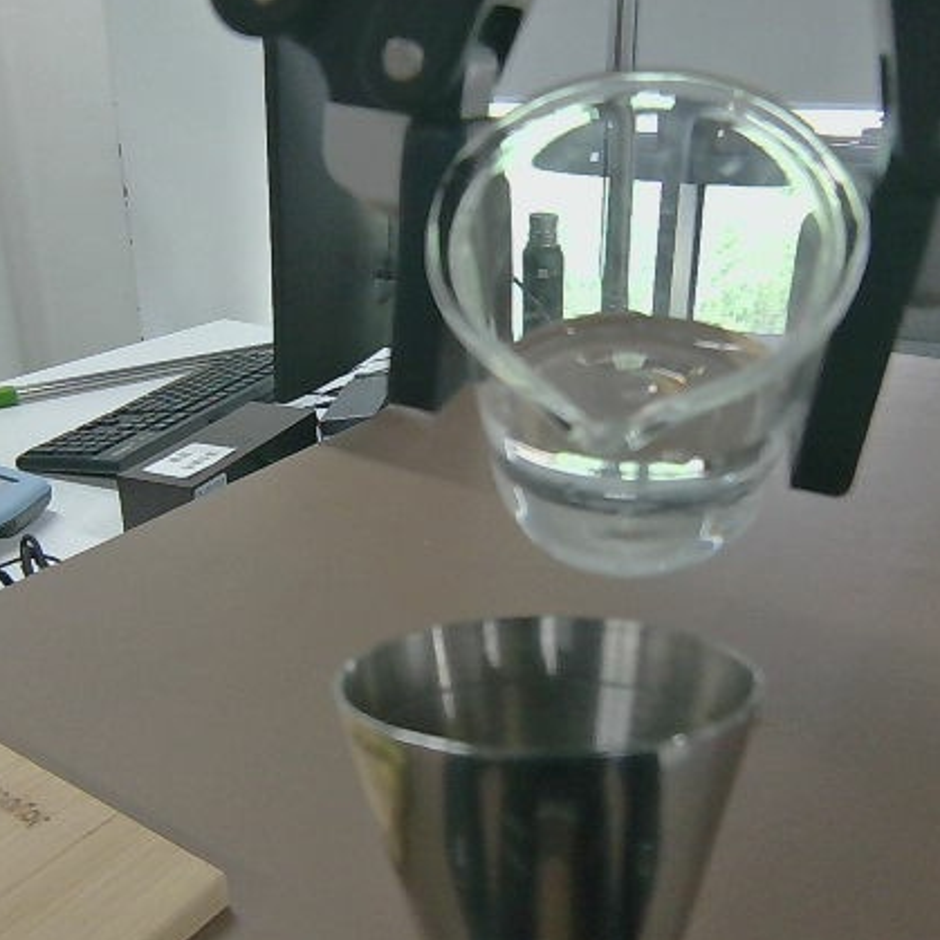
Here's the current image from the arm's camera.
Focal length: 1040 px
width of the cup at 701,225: 5.0 cm
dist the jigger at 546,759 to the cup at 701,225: 7.2 cm
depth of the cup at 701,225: 12.5 cm
